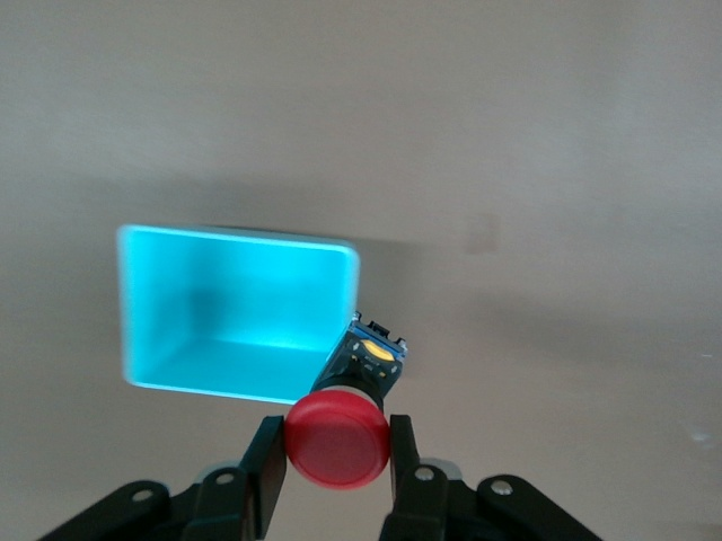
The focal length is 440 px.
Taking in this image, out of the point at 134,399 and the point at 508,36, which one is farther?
the point at 134,399

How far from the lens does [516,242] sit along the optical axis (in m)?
0.325

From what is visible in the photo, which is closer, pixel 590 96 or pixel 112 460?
pixel 590 96

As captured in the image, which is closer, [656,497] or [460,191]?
[460,191]

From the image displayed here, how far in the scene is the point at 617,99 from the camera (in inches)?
11.73

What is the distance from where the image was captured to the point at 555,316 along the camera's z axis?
0.336 metres

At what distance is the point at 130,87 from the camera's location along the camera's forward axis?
0.315 m

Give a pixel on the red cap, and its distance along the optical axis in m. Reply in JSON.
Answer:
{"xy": [336, 441], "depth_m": 0.150}

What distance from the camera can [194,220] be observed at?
1.100 ft

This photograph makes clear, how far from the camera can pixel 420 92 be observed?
0.305m

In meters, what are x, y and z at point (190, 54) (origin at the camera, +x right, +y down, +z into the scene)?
(-0.124, -0.157, 0.307)

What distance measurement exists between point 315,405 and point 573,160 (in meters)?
0.262

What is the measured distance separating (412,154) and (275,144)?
10.0 cm

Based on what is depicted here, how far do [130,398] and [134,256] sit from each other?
16.7 cm

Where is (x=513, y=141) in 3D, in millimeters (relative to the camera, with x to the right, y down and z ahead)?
(106, -95, 308)

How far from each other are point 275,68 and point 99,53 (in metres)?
0.128

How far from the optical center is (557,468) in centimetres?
36.6

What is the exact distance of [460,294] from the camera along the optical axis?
0.337m
